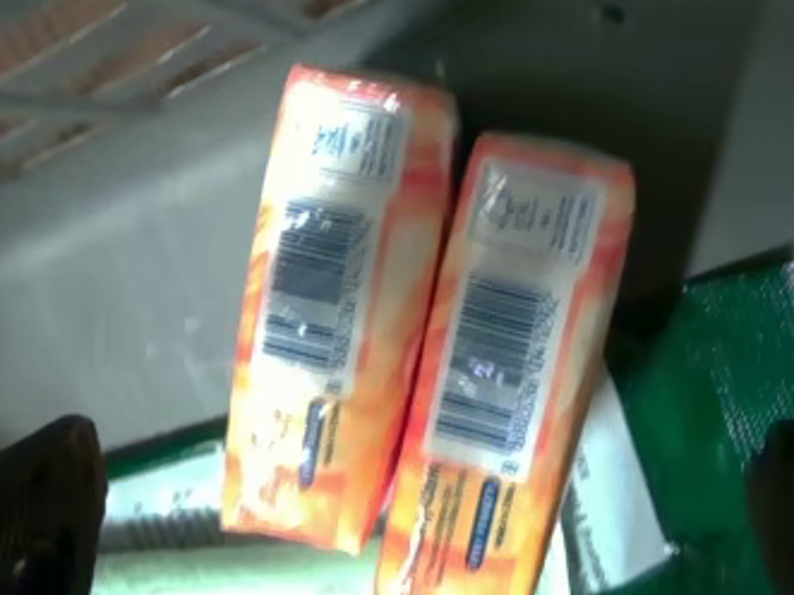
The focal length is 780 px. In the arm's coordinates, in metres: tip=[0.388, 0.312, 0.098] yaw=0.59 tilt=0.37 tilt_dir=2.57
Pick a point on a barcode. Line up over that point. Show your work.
Barcode: pixel (497, 361)
Going straight down, the gripper lands at: (432, 402)
Gap right in the picture ≈ 0.009 m
Gap up in the picture ≈ 0.007 m
Picture right, in the arm's axes = (cos(yaw), sin(yaw)) = (cos(0.59), sin(0.59)) = (0.831, 0.556)
Picture up, in the arm's axes = (-sin(yaw), cos(yaw)) = (-0.556, 0.831)
Move = gap right * picture right + gap up * picture up = 0.009 * (0.831, 0.556) + 0.007 * (-0.556, 0.831) = (0.004, 0.011) m
Goal = tip + move = (0.388, 0.312) + (0.004, 0.011) = (0.392, 0.323) m
Distance to move = sqrt(0.004^2 + 0.011^2) = 0.012 m
Lined up before moving (within 0.02 m)? 0.012 < 0.02, so yes
